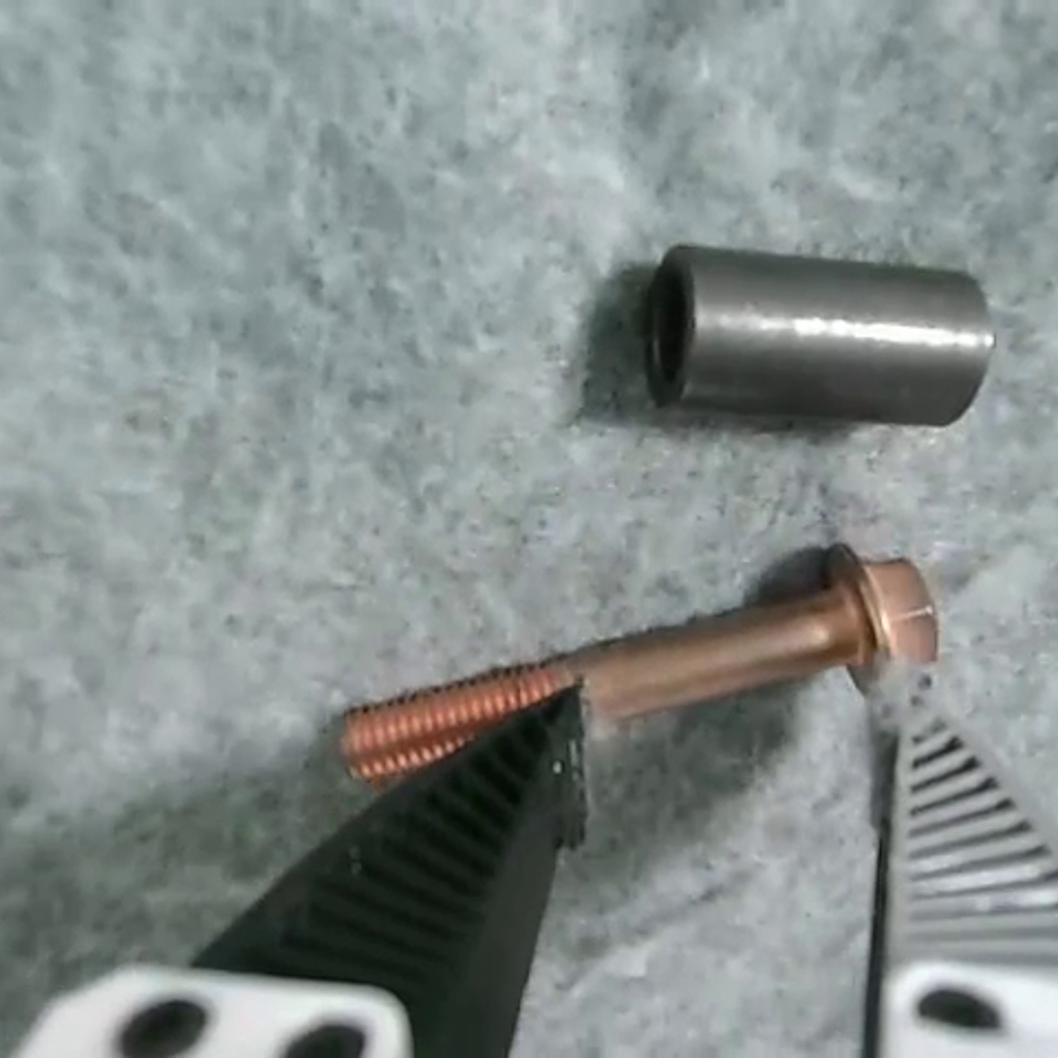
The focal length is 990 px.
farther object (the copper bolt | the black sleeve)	copper bolt
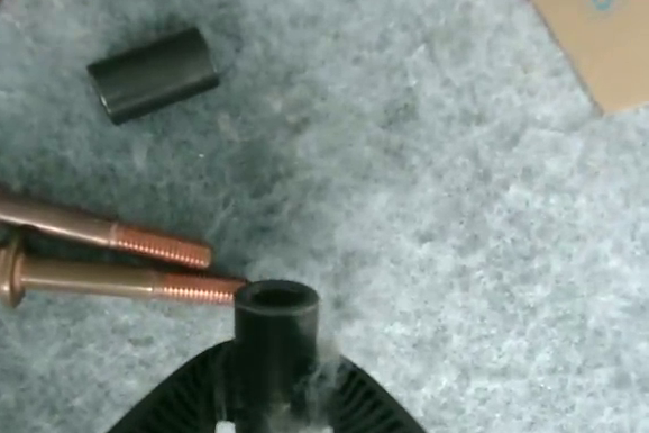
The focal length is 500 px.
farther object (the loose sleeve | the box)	box
